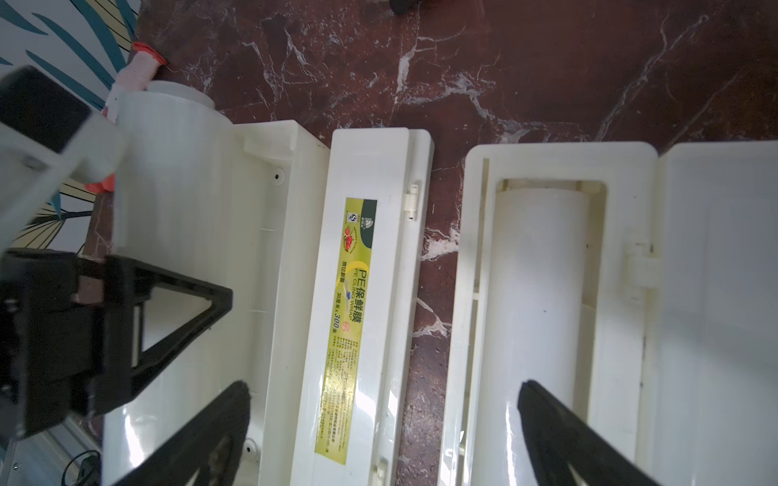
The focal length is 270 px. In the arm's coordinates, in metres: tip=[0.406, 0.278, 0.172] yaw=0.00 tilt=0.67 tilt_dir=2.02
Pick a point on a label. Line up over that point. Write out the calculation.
Label: at (352, 276)
Where the gripper would land: (441, 324)
Error right in the picture ~ -0.071 m
Error up in the picture ~ 0.039 m
Picture right, in the arm's axes = (cos(yaw), sin(yaw)) = (cos(0.00), sin(0.00)) = (1.000, 0.000)
Picture up, in the arm's axes = (-sin(yaw), cos(yaw)) = (0.000, 1.000)
Move = error right * picture right + error up * picture up = -0.071 * (1.000, 0.000) + 0.039 * (0.000, 1.000) = (-0.071, 0.039) m
Goal = tip + move = (0.406, 0.278) + (-0.071, 0.039) = (0.335, 0.317) m
Distance to move = sqrt((-0.071)**2 + 0.039**2) = 0.081 m
Lined up before moving (within 0.02 m)? 0.081 >= 0.02, so no
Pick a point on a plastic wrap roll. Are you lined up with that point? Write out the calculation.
Plastic wrap roll: at (539, 237)
Where the gripper would land: (441, 324)
Error right in the picture ~ 0.066 m
Error up in the picture ~ 0.060 m
Picture right, in the arm's axes = (cos(yaw), sin(yaw)) = (cos(0.00), sin(0.00)) = (1.000, 0.000)
Picture up, in the arm's axes = (-sin(yaw), cos(yaw)) = (0.000, 1.000)
Move = error right * picture right + error up * picture up = 0.066 * (1.000, 0.000) + 0.060 * (0.000, 1.000) = (0.066, 0.060) m
Goal = tip + move = (0.406, 0.278) + (0.066, 0.060) = (0.472, 0.338) m
Distance to move = sqrt(0.066**2 + 0.060**2) = 0.089 m
Lined up (within 0.02 m)? 0.089 >= 0.02, so no
